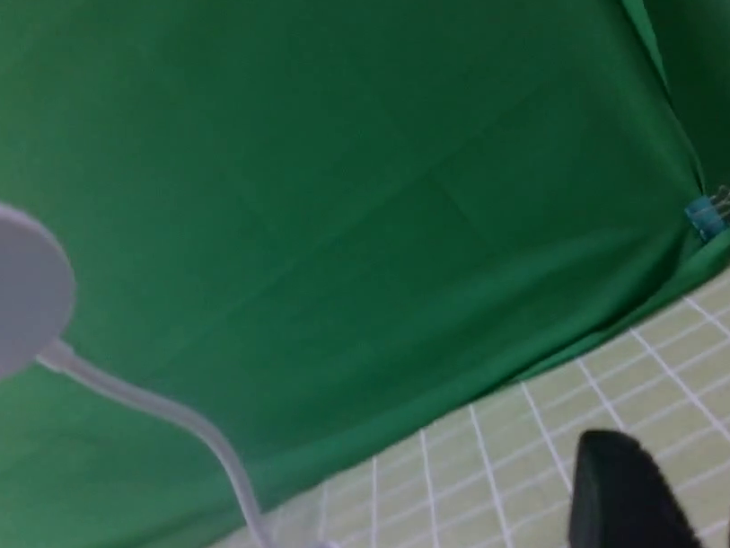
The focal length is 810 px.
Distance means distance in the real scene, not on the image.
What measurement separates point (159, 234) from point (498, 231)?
27.0cm

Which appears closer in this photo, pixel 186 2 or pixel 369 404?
pixel 186 2

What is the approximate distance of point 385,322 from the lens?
2.218 ft

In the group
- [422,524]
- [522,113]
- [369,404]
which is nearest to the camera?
[422,524]

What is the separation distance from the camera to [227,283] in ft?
2.158

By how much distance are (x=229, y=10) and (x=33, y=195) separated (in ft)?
0.678

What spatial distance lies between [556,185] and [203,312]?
30.2 cm

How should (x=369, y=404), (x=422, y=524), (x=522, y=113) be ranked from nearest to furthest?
(x=422, y=524) → (x=522, y=113) → (x=369, y=404)

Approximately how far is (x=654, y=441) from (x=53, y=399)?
482 mm

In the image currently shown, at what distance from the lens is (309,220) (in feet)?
2.112

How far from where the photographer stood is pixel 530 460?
0.561 m

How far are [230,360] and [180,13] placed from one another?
0.908 ft

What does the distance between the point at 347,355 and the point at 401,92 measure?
8.71 inches

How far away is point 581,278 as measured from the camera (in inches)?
26.01

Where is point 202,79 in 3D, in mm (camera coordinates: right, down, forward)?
(-121, -145, 605)

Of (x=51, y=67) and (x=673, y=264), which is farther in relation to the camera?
(x=673, y=264)

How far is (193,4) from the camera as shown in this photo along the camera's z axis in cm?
58.8

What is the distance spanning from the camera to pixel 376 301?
2.198ft

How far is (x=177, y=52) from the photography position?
59.8 centimetres

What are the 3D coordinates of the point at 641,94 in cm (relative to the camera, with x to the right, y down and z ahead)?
(21.3, -13.8, 62.6)

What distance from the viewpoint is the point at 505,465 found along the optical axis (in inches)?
22.49

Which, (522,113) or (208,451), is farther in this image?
(208,451)

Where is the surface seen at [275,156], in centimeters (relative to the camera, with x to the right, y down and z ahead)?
(-6.9, -9.0, 62.7)
